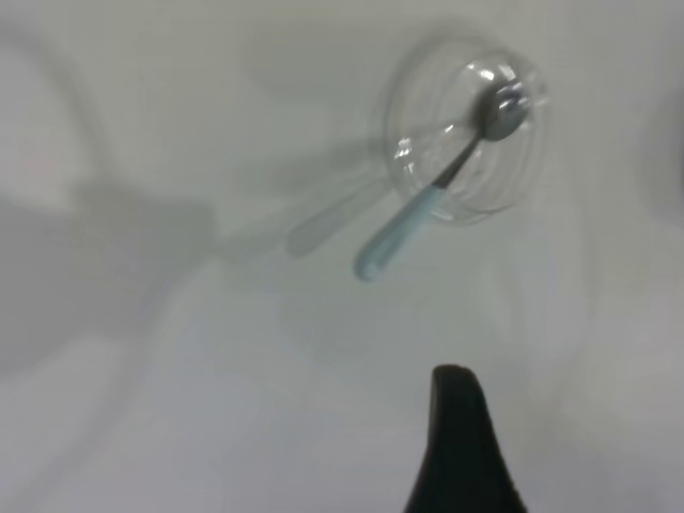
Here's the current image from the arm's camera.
Need depth of the cup lid @ (513,160) from the camera.
=> The camera is 35.5 centimetres from the cup lid @ (513,160).
Ranking the surface at (641,196) and the surface at (500,160) by distance from the camera, which comes out farther?
=> The surface at (641,196) is farther.
Which of the surface at (302,374) and the surface at (568,73) is the camera farther from?
=> The more distant is the surface at (568,73).
Could you tell me how far apart the surface at (500,160) and the cup lid @ (513,160) really are?
=> I get 0.9 centimetres.
distance camera the blue spoon @ (428,208)
=> Somewhere near 33.2 centimetres.
Of the surface at (217,244) and the surface at (32,27), is the latter farther from the camera?
=> no
how far is it the blue spoon @ (428,208) to the surface at (302,374)
=> Roughly 10.4 centimetres.
